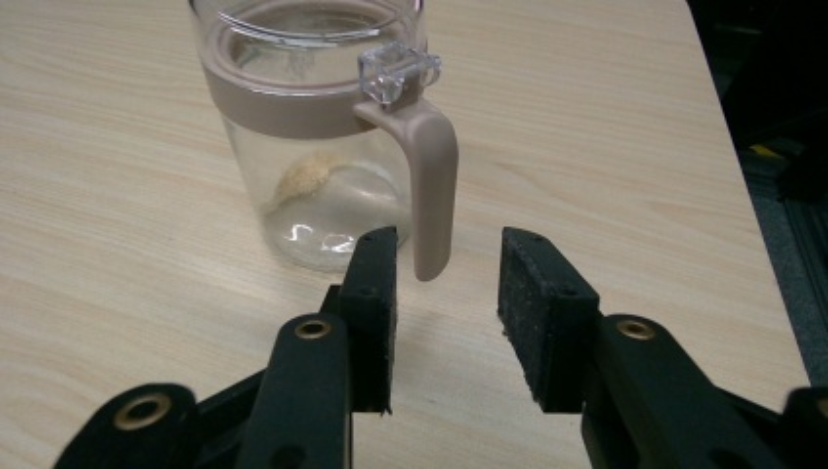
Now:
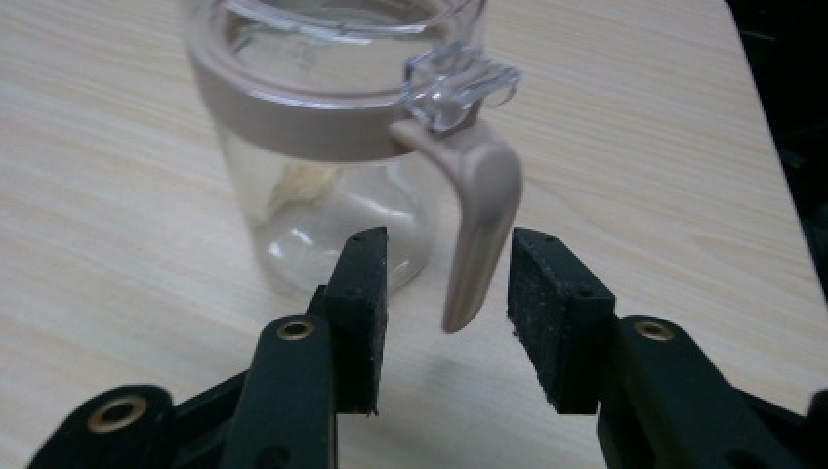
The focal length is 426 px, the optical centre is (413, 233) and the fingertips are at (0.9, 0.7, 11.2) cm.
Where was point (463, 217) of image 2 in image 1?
[411, 173]
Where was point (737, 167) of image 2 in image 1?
[689, 142]
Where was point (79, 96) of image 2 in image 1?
[112, 124]
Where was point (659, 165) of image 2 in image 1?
[616, 145]
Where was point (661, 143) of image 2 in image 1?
[618, 127]
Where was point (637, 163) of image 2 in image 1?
[596, 144]
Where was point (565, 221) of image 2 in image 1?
[531, 197]
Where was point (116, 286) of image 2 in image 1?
[152, 268]
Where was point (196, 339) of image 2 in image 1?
[220, 305]
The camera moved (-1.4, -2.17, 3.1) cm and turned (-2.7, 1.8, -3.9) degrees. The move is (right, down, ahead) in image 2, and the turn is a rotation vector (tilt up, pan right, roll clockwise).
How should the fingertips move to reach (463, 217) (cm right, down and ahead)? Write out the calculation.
In image 1: (411, 173)
Lens distortion: small
With the camera's turn undone = (411, 173) rotated by (2.7, -1.8, 3.9) degrees = (402, 152)
Disparity in y = 152 - 217 = -65 px
Pixels from centre = 152 - 233 = -81 px
Depth = (focal length · move down - pixels from centre · move ahead) / disparity = (426 · (-2.17) - (-81) · 3.1) / (-65) = (-924.42 - (-251.1)) / (-65) = -673.32 / (-65) = 10.4 cm
Right of the camera = (x - centre x) · depth / focal length = (463 - 413) · 10.4 / 426 = 1.2 cm
Down from the camera = (y - centre y) · depth / focal length = (217 - 233) · 10.4 / 426 = -0.4 cm
From the fingertips = (right, down, depth) - fingertips = (1.2, -0.4, 10.4) - (0.9, 0.7, 11.2) = (0.3, -1.1, -0.8) cm
Between the fingers? maybe
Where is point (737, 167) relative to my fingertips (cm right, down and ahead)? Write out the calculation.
In image 1: (689, 142)
Lens distortion: small
With the camera's turn undone = (689, 142) rotated by (2.7, -1.8, 3.9) degrees = (679, 141)
Disparity in x = 679 - 737 = -58 px
Pixels from centre = 679 - 413 = 266 px
Depth = (focal length · move right - pixels from centre · move ahead) / disparity = (426 · (-1.4) - 266 · 3.1) / (-58) = (-596.4 - 824.6) / (-58) = -1421 / (-58) = 24.5 cm
Right of the camera ≈ 18.8 cm
Down from the camera ≈ -3.9 cm
From the fingertips = (right, down, depth) - fingertips = (18.8, -3.9, 24.5) - (0.9, 0.7, 11.2) = (17.9, -4.6, 13.3) cm
Between the fingers? no
